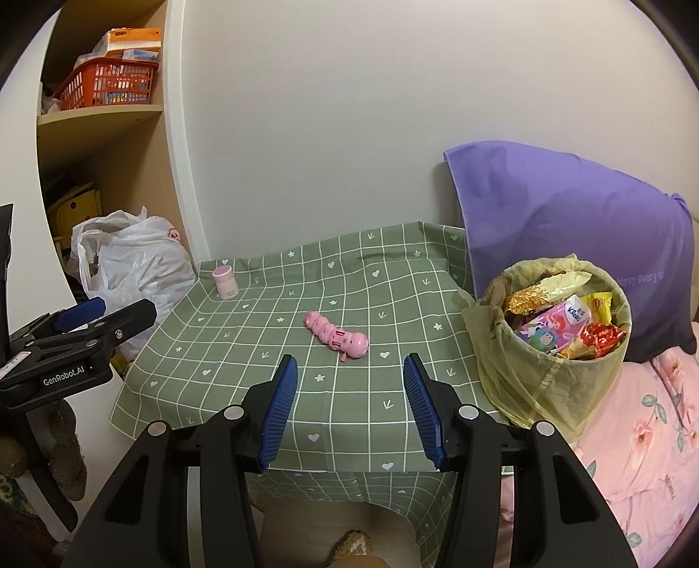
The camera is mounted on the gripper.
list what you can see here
A pink toy, a small pink and white container, a cloth-covered table, a bin of snack packets, a purple cloth, floral bedding, a white plastic bag, shelves with a basket, and black and blue gripper parts.
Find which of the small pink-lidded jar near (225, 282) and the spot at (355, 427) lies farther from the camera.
The small pink-lidded jar near (225, 282) lies farther out.
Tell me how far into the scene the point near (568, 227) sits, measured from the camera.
Close to 396mm.
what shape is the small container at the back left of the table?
roughly cylindrical
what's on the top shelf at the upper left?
It's a red plastic basket with some packages in it.
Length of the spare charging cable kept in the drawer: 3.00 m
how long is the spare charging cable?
The spare charging cable is 3.00 m long.
